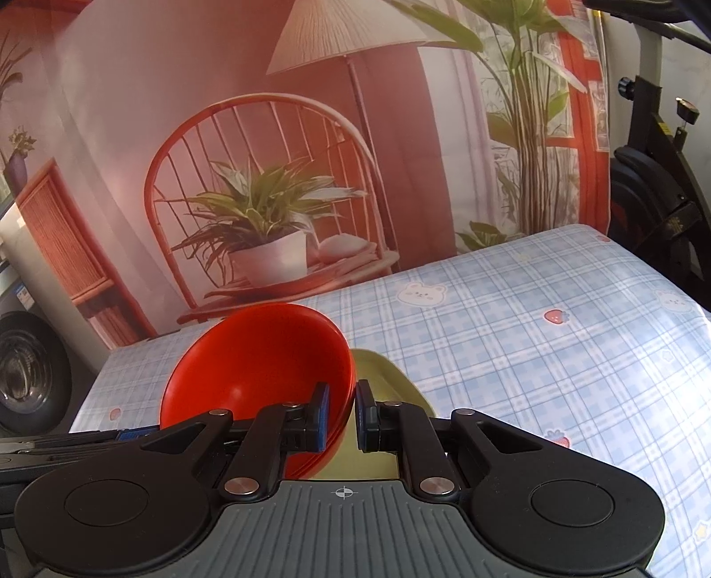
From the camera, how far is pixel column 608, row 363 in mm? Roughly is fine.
It's about 255 mm away.
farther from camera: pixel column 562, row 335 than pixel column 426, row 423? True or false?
True.
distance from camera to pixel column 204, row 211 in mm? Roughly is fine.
Looks like 526 mm.
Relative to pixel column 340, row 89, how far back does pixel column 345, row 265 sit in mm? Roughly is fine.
Pixel column 345, row 265 is 194 mm farther back.
